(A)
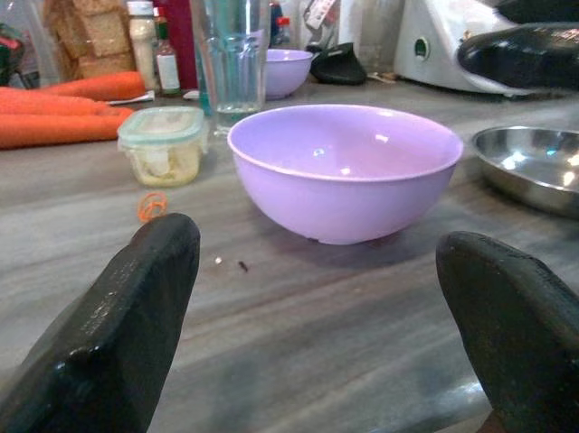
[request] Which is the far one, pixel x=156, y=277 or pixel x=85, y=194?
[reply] pixel x=85, y=194
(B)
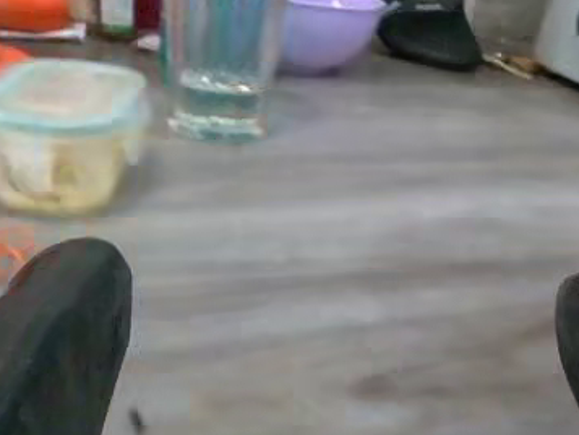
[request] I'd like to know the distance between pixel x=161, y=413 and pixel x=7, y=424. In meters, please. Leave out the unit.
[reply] 0.121
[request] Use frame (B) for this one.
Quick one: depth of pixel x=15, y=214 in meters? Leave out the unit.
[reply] 0.269
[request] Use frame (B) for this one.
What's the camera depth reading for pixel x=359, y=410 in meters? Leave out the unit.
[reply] 0.187
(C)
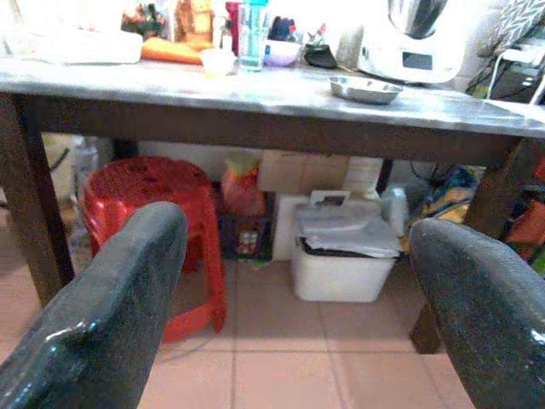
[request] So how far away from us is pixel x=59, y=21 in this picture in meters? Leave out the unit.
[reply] 1.063
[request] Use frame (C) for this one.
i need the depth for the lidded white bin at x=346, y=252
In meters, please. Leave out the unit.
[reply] 1.045
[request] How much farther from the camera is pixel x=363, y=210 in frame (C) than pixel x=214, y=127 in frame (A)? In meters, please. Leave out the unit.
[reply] 0.772
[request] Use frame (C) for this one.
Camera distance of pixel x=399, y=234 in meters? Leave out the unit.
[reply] 1.200
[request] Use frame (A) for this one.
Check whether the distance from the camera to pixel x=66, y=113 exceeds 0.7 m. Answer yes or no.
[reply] No.
